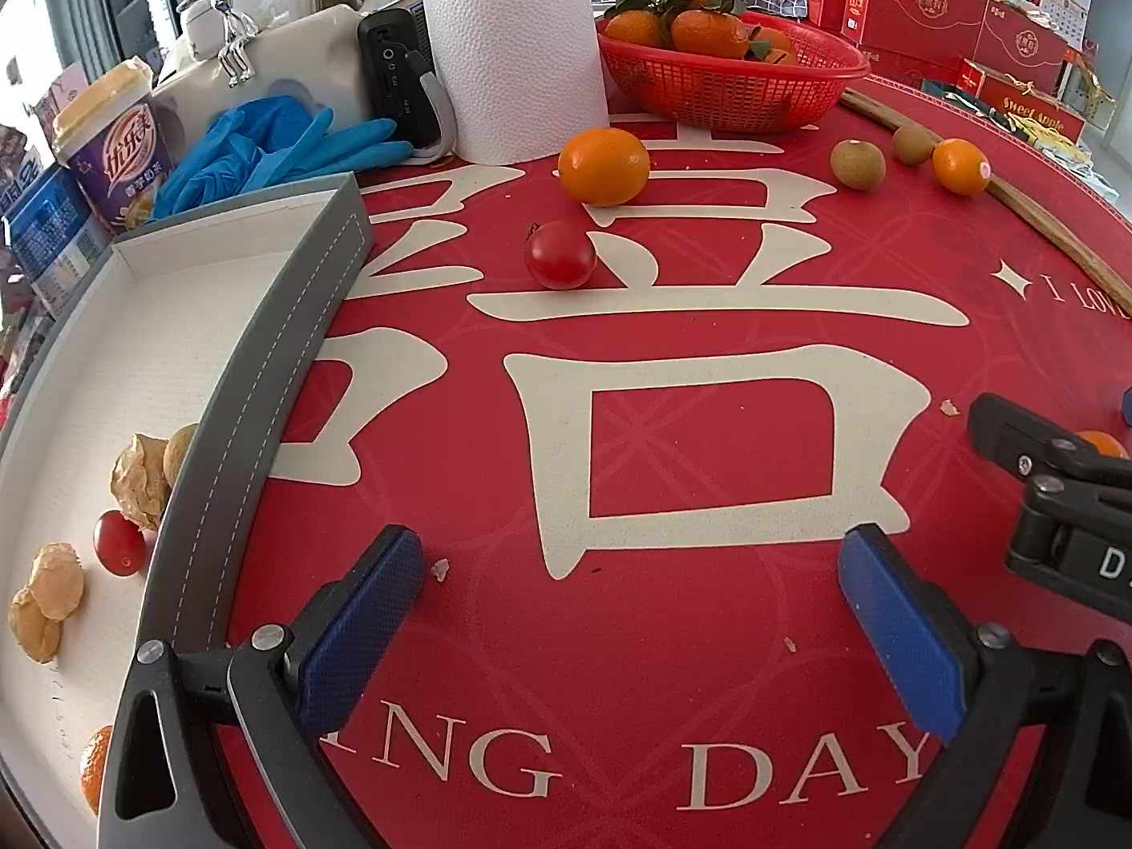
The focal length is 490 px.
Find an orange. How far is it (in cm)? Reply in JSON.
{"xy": [603, 167], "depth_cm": 17.3}
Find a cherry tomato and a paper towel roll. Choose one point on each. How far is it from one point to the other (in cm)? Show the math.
Cherry tomato: at (559, 250), depth: about 15.2 cm
Paper towel roll: at (514, 33), depth: about 16.8 cm
Offset across the image: about 11.3 cm
Depth offset = 16.8 - 15.2 = 1.6 cm
Total distance = sqrt(offset across the image^2 + depth offset^2) = sqrt(11.3^2 + 1.6^2) = 11.4 cm
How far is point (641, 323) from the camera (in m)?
0.156
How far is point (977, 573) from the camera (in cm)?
10.4
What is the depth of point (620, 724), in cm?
8.9
